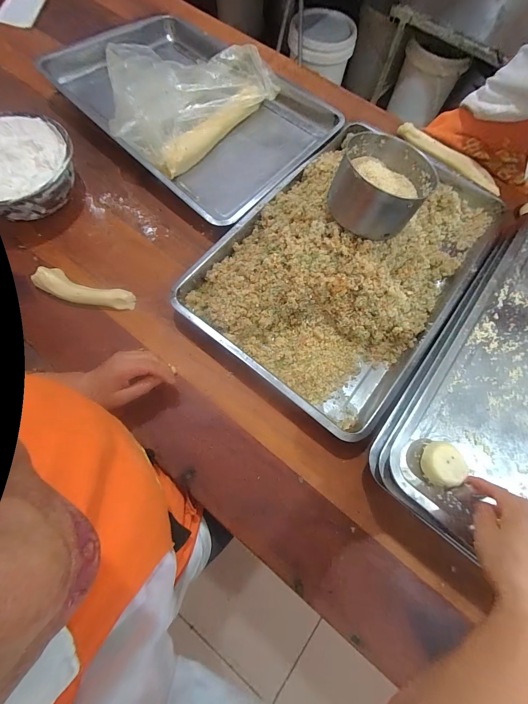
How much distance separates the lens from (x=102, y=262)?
1.847ft

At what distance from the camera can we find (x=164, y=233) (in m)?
0.590

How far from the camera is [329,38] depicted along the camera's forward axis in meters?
1.381

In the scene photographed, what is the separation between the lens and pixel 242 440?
471 millimetres

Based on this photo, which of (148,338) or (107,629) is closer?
(107,629)

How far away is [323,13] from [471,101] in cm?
133.1

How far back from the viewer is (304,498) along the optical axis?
436mm

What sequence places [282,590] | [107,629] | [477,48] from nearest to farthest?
1. [107,629]
2. [282,590]
3. [477,48]

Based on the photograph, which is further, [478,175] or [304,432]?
[478,175]

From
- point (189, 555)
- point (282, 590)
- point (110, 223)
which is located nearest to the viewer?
point (189, 555)

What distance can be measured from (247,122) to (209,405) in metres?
0.662

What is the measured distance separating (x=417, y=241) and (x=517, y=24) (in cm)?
144.9

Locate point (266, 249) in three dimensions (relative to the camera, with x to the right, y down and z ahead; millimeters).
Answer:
(3, -170, 493)

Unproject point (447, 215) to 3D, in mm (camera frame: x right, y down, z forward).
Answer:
(381, -283, 615)

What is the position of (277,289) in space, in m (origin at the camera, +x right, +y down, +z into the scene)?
(0.022, -0.102, 0.482)

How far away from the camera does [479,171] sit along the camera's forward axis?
25.41 inches

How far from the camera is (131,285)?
21.46 inches

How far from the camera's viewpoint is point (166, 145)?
1.935ft

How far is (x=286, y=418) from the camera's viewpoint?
48.1 cm

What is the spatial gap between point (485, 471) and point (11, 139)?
38.27 inches

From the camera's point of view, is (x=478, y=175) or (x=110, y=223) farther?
(x=478, y=175)

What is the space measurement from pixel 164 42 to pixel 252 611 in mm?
1642

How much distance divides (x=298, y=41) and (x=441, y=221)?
1.475 meters
